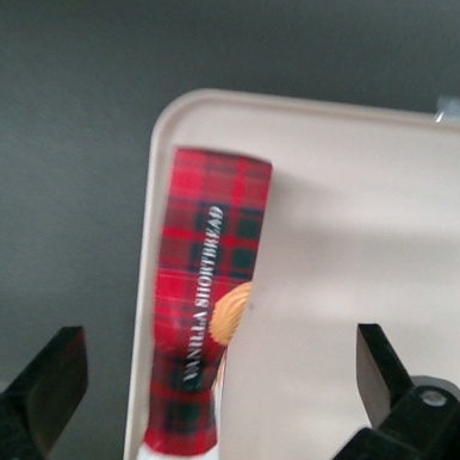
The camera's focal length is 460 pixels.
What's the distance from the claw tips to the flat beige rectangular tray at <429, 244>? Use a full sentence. The gap from the gripper tips to the flat beige rectangular tray at <429, 244> is around 179 mm.
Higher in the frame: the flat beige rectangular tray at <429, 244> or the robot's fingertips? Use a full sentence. The flat beige rectangular tray at <429, 244> is higher in the frame.
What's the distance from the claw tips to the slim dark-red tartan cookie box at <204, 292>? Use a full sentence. The gap from the gripper tips to the slim dark-red tartan cookie box at <204, 292> is around 19 mm.
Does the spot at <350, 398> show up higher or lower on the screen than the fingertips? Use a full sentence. In the camera image, the spot at <350, 398> appears lower than the fingertips.
